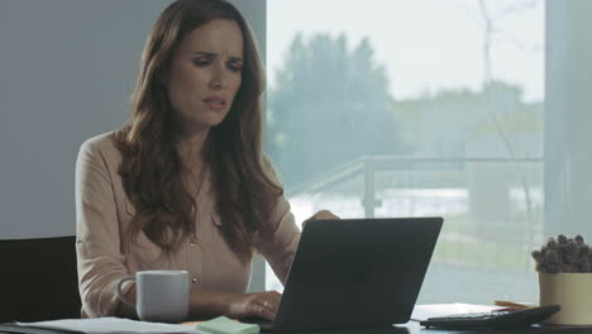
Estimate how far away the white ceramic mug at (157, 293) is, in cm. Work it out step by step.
Edges: (116, 294), (189, 294)
Real size: about 12.5 cm
Size in the image = 189 - 116 = 73 px
Focal length: about 2230 px
Distance from the camera = focal length * real size / size in the image = 2230 * 12.5 / 73 = 381.8 cm
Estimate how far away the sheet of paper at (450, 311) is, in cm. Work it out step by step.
Edges: (412, 313), (500, 308)
Real size: about 16.1 cm
Size in the image = sqrt((500 - 412)^2 + (313 - 308)^2) = 88 px
Distance from the camera = focal length * real size / size in the image = 2230 * 16.1 / 88 = 408.0 cm
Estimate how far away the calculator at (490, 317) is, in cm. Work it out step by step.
Edges: (419, 323), (561, 309)
Real size: about 24.1 cm
Size in the image = sqrt((561 - 419)^2 + (323 - 309)^2) = 143 px
Distance from the camera = focal length * real size / size in the image = 2230 * 24.1 / 143 = 375.8 cm
